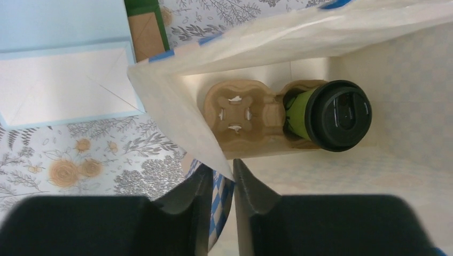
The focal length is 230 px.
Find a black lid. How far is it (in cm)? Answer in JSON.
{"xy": [338, 108], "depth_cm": 27.1}
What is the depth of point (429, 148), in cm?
25.7
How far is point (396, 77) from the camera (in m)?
0.281
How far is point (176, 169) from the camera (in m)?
0.384
